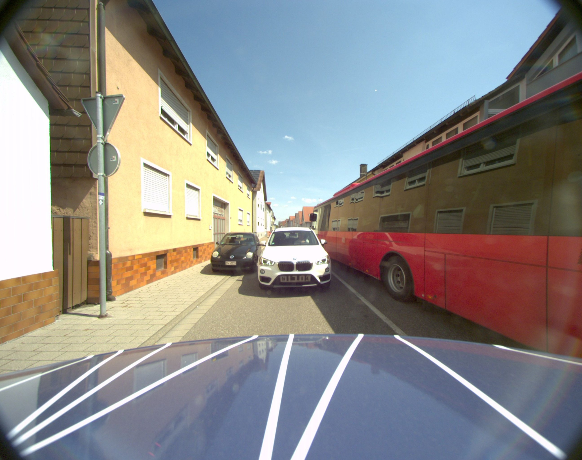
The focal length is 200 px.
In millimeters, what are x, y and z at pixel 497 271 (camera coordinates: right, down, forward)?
(2324, 441, 2312)

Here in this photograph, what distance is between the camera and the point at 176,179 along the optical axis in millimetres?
7173

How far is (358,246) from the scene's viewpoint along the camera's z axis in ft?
19.6

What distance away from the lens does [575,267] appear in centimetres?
173

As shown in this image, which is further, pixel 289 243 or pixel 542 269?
pixel 289 243

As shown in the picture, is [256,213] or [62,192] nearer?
[62,192]

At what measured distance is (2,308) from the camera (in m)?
2.68

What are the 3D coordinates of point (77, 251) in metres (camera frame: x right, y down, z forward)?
(-4.03, 0.36, 3.85)

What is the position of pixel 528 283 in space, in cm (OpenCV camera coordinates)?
(235, 51, 203)

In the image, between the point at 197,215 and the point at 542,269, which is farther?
the point at 197,215

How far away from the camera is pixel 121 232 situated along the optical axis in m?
4.74

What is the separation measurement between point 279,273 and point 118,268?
11.7 feet

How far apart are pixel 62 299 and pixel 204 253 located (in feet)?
19.3

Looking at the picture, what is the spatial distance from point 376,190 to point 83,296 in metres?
6.69

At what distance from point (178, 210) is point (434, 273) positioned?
7.59m

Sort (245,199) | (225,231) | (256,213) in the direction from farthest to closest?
(256,213)
(245,199)
(225,231)

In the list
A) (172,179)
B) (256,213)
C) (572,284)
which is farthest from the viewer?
(256,213)

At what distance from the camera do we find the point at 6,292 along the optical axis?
8.96ft

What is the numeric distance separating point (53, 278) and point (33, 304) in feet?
1.84

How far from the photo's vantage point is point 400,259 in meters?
4.06

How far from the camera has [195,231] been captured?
8580mm

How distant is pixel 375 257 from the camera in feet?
16.4

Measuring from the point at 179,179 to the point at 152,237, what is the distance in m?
2.65
